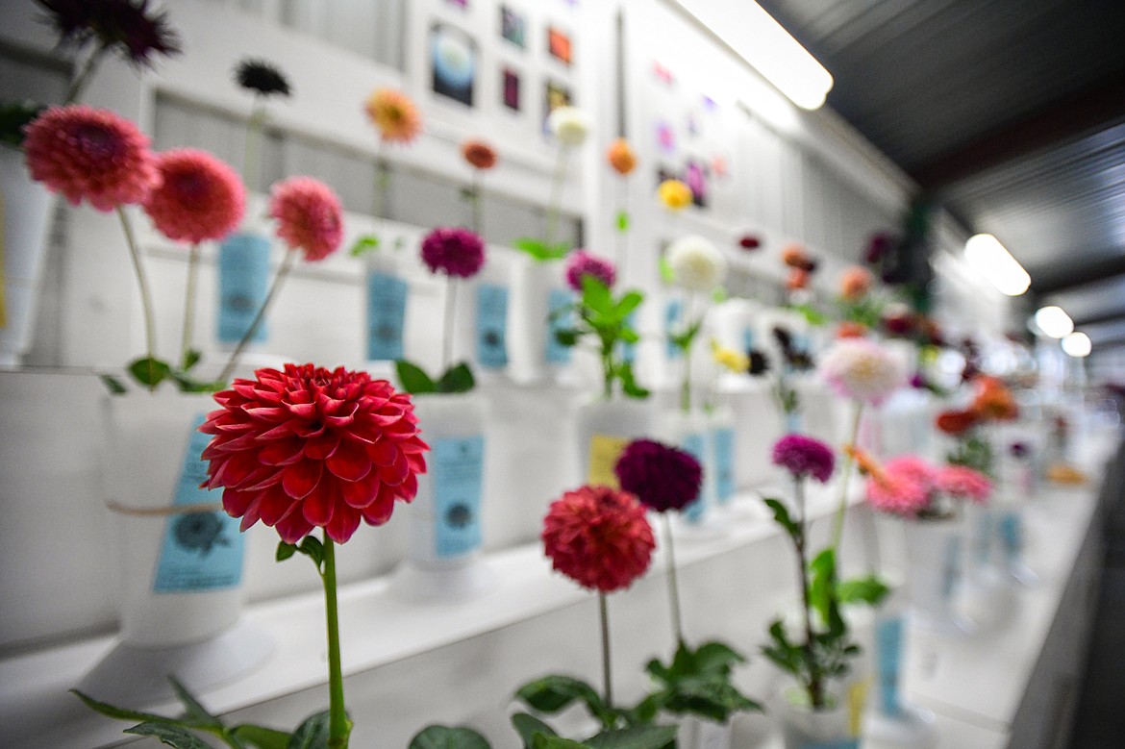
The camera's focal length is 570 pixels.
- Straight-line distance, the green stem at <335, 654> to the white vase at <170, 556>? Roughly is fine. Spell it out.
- Nineteen centimetres.
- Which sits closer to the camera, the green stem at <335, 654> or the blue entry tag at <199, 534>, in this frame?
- The green stem.
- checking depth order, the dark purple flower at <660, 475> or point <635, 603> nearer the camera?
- The dark purple flower at <660, 475>.
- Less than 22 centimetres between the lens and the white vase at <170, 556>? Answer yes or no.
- No.
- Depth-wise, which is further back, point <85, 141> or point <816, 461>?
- Point <816, 461>.
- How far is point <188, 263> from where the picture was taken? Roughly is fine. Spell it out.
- Fifty-five centimetres.
